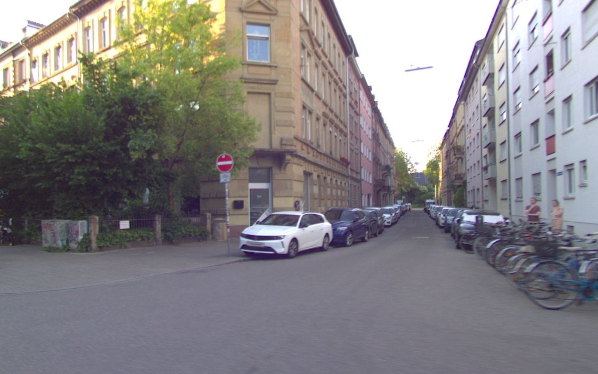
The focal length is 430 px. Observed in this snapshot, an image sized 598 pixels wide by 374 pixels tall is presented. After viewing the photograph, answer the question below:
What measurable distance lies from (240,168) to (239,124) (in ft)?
5.31

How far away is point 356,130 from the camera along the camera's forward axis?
4572 cm

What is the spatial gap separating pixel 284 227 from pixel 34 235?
11.5 metres

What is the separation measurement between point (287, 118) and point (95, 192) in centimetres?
996

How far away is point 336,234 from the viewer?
1739 centimetres

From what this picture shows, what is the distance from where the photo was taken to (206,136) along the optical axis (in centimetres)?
1652

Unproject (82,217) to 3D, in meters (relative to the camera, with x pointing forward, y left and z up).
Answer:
(15.27, 8.05, -1.09)

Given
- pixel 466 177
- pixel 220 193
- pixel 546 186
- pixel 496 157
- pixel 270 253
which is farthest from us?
pixel 466 177

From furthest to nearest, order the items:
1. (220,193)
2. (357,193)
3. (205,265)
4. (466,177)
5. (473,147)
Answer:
(466,177), (473,147), (357,193), (220,193), (205,265)

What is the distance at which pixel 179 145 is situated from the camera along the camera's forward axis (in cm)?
1838

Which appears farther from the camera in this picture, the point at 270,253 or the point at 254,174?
the point at 254,174

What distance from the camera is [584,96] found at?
1723 centimetres

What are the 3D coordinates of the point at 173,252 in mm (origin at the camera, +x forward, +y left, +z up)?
(14975, 4529, -2291)

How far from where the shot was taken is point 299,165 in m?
22.5

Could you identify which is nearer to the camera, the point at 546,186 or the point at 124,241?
the point at 124,241

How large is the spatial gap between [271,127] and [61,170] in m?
10.2

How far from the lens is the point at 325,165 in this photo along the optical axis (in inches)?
1119

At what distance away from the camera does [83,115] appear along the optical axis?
43.2ft

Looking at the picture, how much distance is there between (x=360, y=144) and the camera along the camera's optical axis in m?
50.2

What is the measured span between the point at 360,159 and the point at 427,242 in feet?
94.1

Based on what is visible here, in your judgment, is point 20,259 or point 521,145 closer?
point 20,259

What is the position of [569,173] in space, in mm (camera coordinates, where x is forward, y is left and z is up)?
(19495, -11603, 542)

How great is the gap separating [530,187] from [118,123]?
22.3 metres
